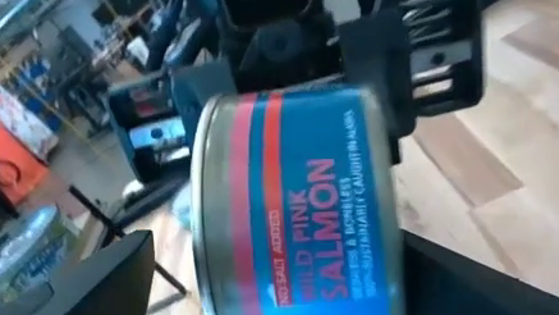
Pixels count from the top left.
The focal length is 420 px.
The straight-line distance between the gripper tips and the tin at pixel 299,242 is 0.022 meters.
